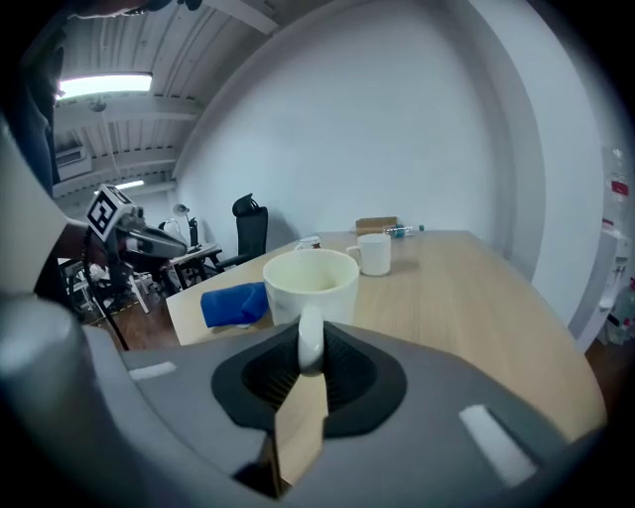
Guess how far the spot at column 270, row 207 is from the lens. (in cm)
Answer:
131.9 centimeters
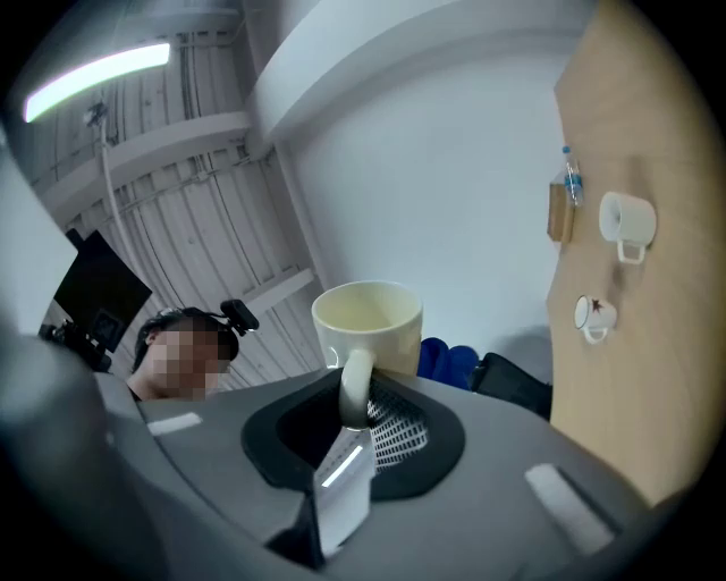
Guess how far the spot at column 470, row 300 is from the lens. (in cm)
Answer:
96.9 centimeters
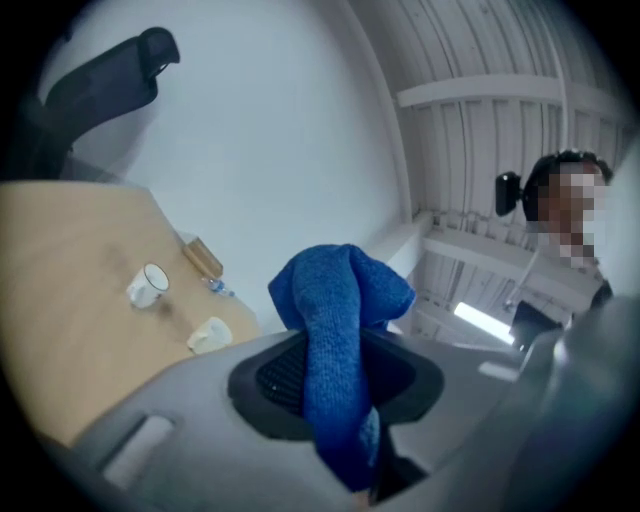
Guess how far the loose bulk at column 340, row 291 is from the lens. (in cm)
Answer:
9.8 centimeters
